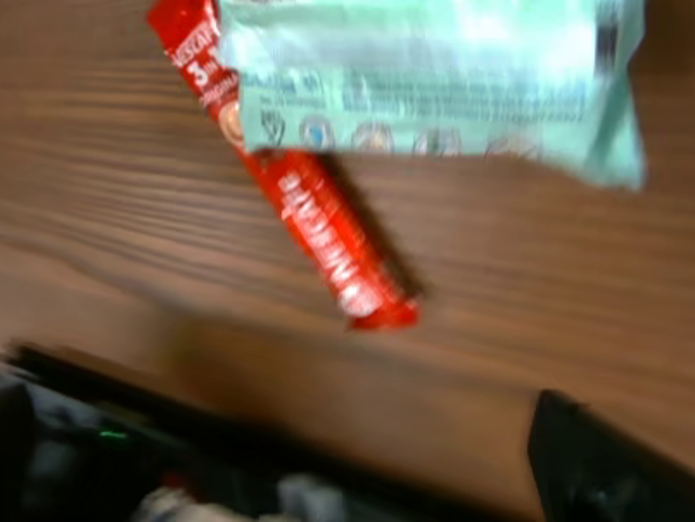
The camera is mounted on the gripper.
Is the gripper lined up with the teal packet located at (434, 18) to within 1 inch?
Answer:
No.
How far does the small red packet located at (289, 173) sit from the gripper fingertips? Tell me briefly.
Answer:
About 5.0 inches straight-line.
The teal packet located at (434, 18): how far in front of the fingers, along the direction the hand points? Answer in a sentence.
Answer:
It's 2.7 inches.
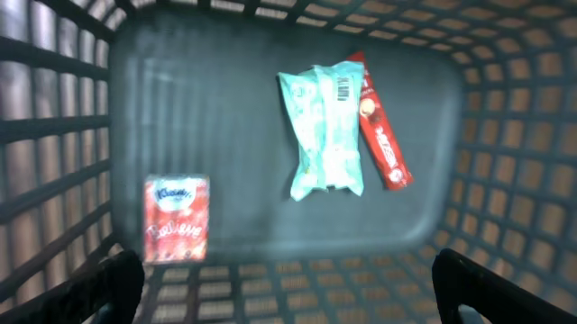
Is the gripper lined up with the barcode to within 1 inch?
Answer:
No.
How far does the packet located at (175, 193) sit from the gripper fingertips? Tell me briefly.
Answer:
About 7.0 inches straight-line.
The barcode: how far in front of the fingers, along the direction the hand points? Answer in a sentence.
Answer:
It's 8.1 inches.
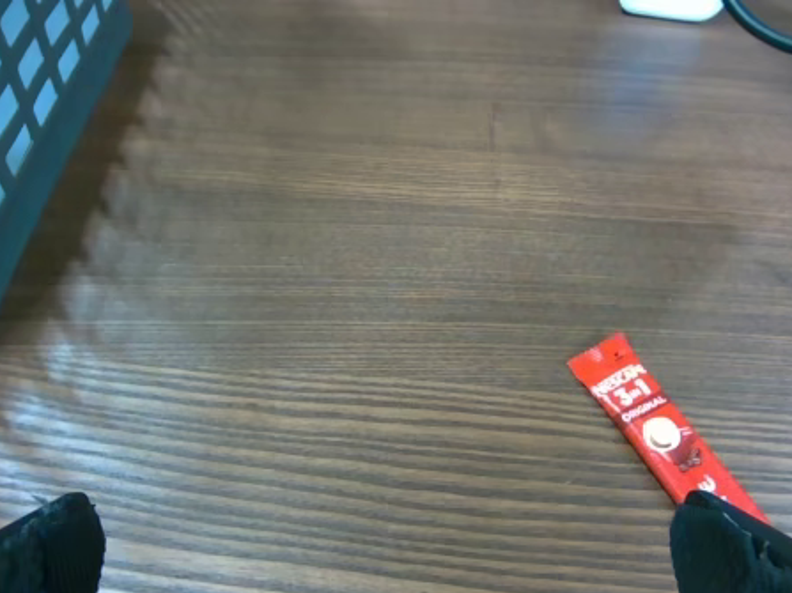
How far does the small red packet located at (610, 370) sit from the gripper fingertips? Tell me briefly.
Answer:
About 8.8 inches straight-line.
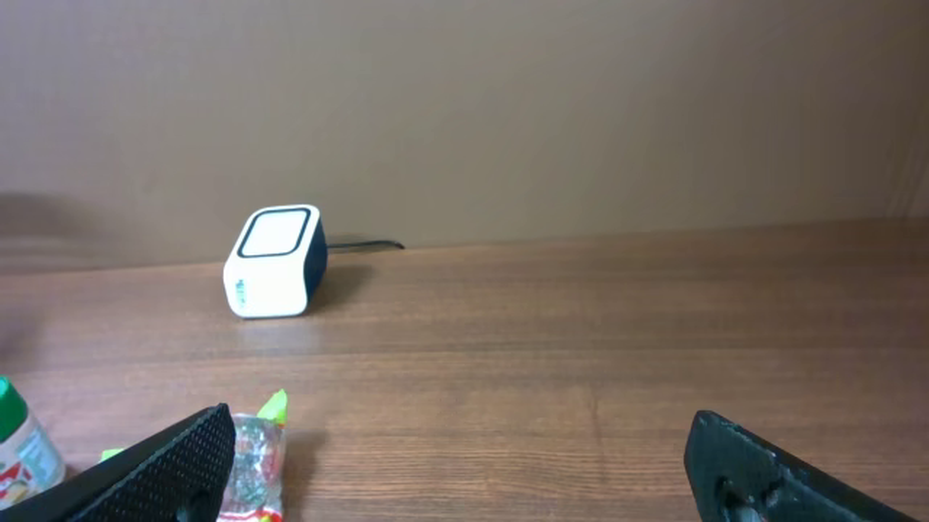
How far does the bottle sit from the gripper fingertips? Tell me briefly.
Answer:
About 14.3 inches straight-line.
